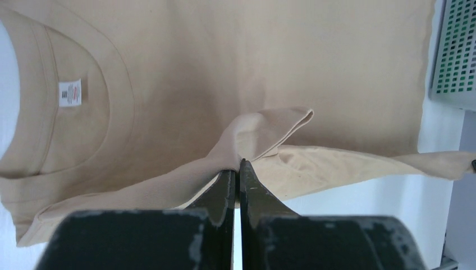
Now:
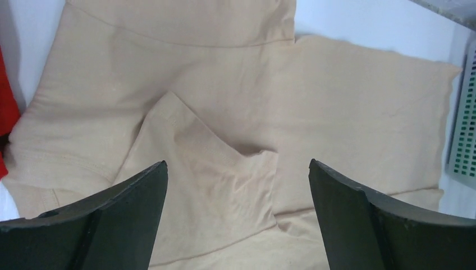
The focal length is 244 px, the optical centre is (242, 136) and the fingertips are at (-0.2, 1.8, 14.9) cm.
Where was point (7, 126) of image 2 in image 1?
out of view
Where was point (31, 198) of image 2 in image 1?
[23, 30]
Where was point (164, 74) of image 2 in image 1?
out of view
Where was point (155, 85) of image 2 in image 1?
out of view
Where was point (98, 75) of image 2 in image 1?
out of view
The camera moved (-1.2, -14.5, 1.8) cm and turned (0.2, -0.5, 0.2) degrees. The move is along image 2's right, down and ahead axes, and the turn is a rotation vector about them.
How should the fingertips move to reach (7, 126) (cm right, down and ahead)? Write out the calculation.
Same point in image 1: out of view, so can't triangulate
Depth ≈ 18.9 cm
Right of the camera ≈ -18.4 cm
Down from the camera ≈ -0.7 cm
Offset = (right, down, depth) - fingertips = (-18.4, -0.7, 18.9) - (-0.2, 1.8, 14.9) = (-18.2, -2.5, 4.0) cm
Would closing now pinch that exact spot? no
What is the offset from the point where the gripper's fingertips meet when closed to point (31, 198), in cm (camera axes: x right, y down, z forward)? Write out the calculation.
Same point in image 1: (23, 30)
Lens distortion: small
With the camera's turn undone = (23, 30) rotated by (-0.2, 0.5, -0.2) degrees = (27, 33)
Shift in y = 33 - 198 = -165 px
Pixels from centre = 33 - 136 = -103 px
Depth = (focal length · move down - pixels from centre · move ahead) / shift = (244 · (-14.5) - (-103) · 1.8) / (-165) = (-3538 - (-185.4)) / (-165) = -3352.6 / (-165) = 20.3 cm
Right of the camera ≈ -17.8 cm
Down from the camera ≈ 5.3 cm
Offset = (right, down, depth) - fingertips = (-17.8, 5.3, 20.3) - (-0.2, 1.8, 14.9) = (-17.6, 3.5, 5.4) cm
Would closing now pinch that exact spot? no
